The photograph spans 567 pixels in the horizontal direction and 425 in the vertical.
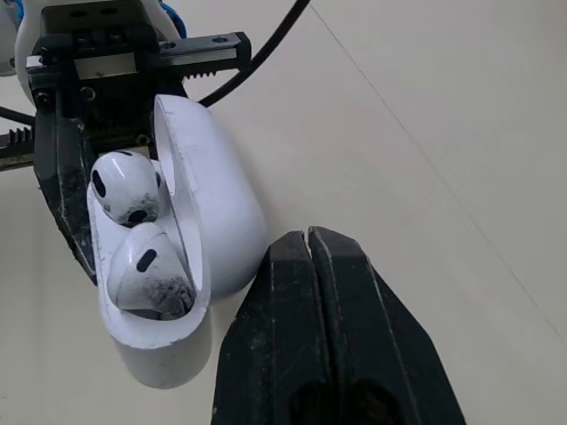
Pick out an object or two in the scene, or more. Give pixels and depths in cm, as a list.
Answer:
- case lid [210, 181]: 8.3 cm

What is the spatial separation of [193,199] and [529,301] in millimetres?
252

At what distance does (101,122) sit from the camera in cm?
16.1

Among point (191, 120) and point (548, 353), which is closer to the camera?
point (191, 120)

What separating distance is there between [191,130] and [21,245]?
27.7 centimetres

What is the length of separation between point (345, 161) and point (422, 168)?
2.27 inches

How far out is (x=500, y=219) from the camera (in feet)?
1.000

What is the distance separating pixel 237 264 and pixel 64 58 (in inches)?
4.49

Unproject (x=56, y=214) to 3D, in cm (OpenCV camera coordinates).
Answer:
(-6.0, 0.0, 11.7)

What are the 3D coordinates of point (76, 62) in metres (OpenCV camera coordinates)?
(-0.070, -0.051, 0.146)

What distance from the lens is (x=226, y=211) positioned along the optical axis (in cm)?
7.8

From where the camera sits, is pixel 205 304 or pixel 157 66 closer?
pixel 205 304

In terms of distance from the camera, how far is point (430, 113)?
37.8cm

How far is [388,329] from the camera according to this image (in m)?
0.065

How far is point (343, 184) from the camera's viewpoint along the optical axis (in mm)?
332

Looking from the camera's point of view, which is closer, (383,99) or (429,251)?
(429,251)

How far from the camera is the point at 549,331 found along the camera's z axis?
253mm

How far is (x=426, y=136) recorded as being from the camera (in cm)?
36.1
